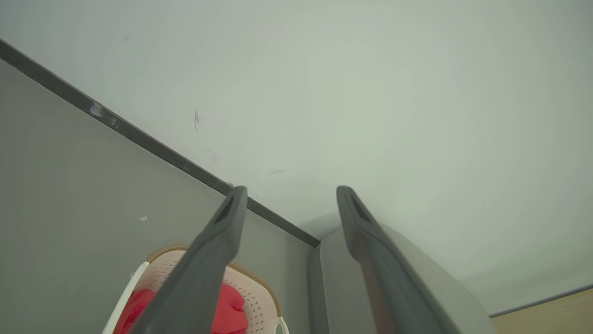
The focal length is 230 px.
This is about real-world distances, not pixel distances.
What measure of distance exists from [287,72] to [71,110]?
0.519 metres

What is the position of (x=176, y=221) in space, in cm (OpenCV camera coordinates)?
(-29.7, 14.4, 55.0)

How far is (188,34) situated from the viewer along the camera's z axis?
438mm

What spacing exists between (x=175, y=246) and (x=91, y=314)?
17.7cm

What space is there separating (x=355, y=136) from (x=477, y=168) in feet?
1.276

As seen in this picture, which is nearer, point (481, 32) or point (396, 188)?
point (481, 32)

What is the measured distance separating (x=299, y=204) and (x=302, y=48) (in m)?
0.479

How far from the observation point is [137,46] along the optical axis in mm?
448

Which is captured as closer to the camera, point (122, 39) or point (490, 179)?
point (122, 39)

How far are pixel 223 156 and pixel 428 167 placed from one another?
0.588m

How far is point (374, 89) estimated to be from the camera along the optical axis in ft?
1.680

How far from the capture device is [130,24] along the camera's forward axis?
42.3 cm

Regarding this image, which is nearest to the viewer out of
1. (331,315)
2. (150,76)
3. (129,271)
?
(129,271)

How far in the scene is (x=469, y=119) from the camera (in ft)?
1.814

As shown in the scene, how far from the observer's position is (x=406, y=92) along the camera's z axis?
0.514 m

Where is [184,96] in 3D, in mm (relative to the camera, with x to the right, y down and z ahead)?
(-263, -154, 517)

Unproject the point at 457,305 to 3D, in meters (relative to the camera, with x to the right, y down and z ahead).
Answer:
(0.454, 0.404, 0.617)

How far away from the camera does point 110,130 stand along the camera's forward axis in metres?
0.552

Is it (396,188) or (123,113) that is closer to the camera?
(123,113)

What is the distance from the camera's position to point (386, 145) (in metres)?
0.607

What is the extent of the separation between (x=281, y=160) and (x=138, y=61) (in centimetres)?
40.4

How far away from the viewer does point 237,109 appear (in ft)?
1.774

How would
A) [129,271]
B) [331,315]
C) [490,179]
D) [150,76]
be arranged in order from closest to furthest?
1. [129,271]
2. [150,76]
3. [331,315]
4. [490,179]
